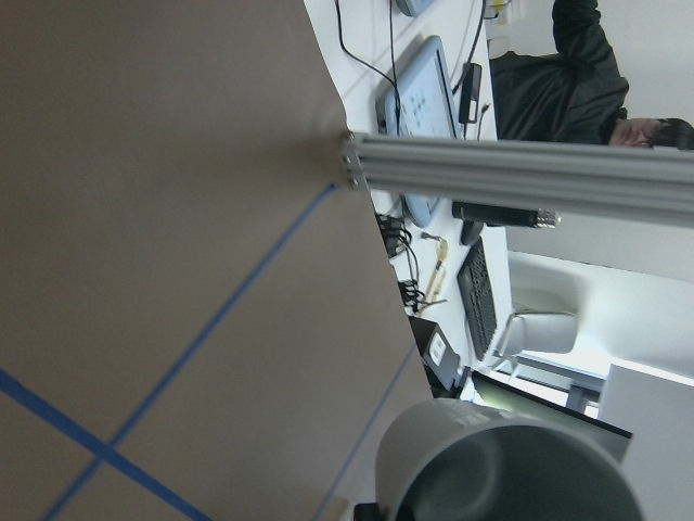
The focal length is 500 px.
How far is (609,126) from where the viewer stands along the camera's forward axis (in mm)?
1540

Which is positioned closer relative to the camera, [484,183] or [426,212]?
[484,183]

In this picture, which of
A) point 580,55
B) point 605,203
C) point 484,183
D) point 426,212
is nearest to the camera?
point 605,203

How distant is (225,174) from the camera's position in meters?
0.417

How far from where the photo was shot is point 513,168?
504 millimetres

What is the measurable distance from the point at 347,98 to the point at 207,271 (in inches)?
15.27

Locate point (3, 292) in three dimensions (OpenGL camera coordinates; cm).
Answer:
(-20.4, -1.7, -29.7)

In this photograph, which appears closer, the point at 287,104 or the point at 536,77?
the point at 287,104

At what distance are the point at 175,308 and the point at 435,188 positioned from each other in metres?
0.309

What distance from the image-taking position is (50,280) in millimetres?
317

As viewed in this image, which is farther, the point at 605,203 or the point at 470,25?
the point at 470,25

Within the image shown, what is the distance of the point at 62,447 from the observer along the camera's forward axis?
333 millimetres

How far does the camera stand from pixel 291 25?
459mm

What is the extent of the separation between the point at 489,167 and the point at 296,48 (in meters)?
0.222

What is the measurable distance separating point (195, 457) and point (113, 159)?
0.249 meters

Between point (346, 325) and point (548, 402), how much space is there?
26.85 inches

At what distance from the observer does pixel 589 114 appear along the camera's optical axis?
1.530 metres

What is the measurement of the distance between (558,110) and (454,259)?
71.1 centimetres

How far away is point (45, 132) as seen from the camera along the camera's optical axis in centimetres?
30.7

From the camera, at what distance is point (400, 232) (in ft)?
2.876

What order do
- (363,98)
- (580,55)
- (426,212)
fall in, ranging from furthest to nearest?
(580,55), (426,212), (363,98)

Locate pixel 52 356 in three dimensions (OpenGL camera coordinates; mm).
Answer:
(-189, -60, -323)

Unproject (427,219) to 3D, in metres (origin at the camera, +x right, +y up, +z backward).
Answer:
(0.144, 0.078, -0.905)
